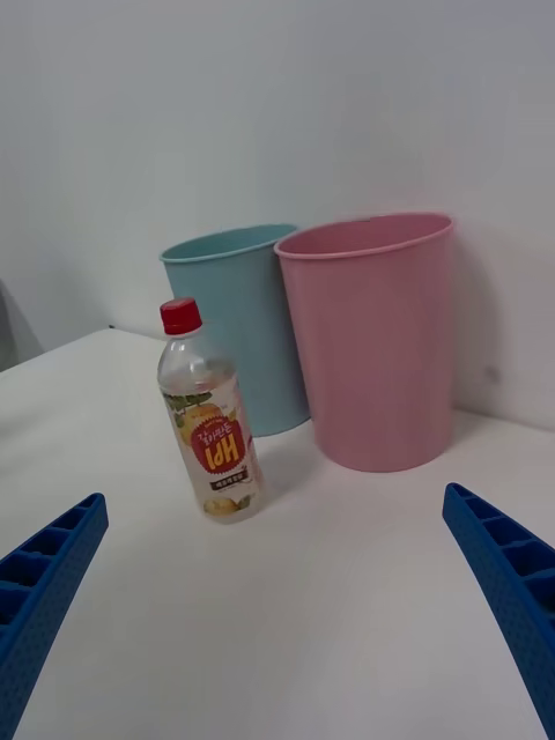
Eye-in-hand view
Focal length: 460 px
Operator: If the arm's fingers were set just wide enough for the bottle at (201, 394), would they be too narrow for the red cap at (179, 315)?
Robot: No.
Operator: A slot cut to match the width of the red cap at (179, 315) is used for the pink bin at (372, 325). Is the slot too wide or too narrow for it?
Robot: Too narrow.
